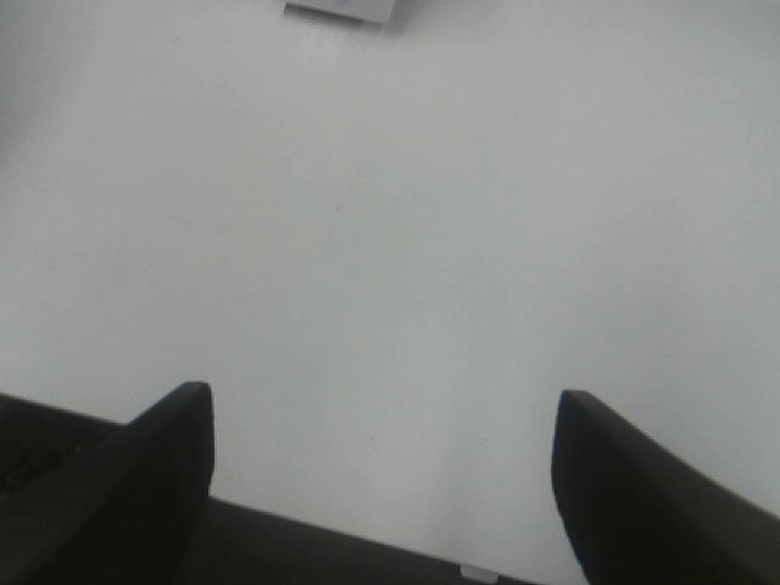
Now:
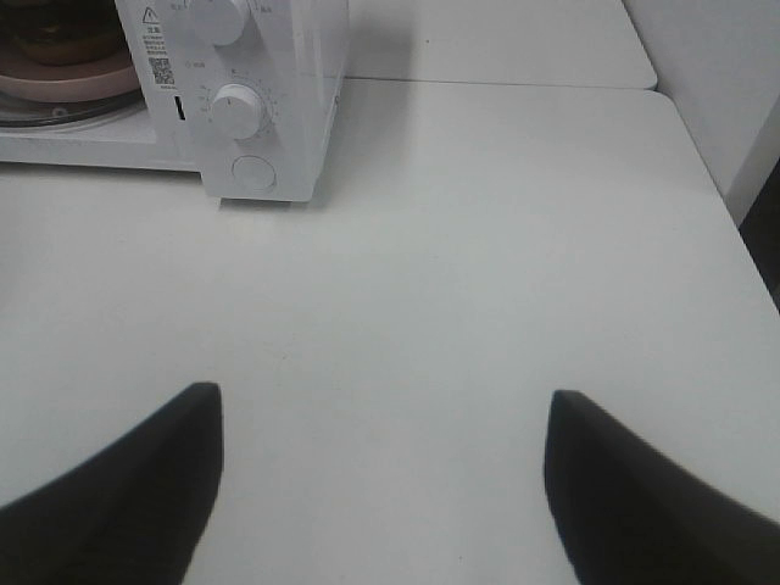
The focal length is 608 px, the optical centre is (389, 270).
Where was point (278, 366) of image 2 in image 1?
[332, 214]
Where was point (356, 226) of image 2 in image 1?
[433, 61]
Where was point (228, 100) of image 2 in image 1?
out of view
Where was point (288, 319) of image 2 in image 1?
[347, 164]
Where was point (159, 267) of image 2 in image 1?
[214, 79]
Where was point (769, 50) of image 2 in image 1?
out of view
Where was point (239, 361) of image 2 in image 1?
[293, 202]
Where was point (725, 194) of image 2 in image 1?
out of view
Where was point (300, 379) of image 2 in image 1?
[353, 232]
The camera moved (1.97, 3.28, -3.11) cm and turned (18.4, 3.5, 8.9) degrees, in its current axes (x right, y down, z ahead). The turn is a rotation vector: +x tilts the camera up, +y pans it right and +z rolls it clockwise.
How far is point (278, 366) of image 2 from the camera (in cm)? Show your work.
Same point in image 1: (332, 214)
Lens distortion: small
With the camera's turn undone = (332, 214) rotated by (-18.4, -3.5, -8.9) degrees = (300, 424)
Shift in y = 424 - 366 = 58 px
Pixels from centre = 424 - 270 = 154 px
Depth = (focal length * move down - pixels from centre * move ahead) / shift = (608 * 3.28 - 154 * (-3.11)) / 58 = (1994.24 - (-478.94)) / 58 = 2473.18 / 58 = 42.6 cm
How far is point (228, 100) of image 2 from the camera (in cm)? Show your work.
Same point in image 1: out of view, so can't triangulate
Depth ~ 44.2 cm
